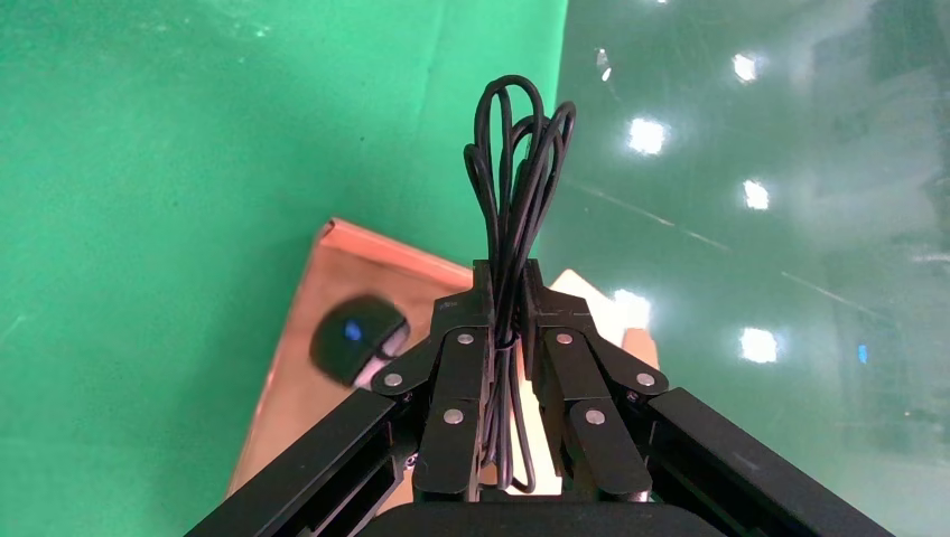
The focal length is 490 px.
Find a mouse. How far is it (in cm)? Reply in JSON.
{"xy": [361, 335], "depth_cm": 36.8}
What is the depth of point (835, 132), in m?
0.922
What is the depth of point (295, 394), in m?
0.350
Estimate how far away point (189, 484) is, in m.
0.309
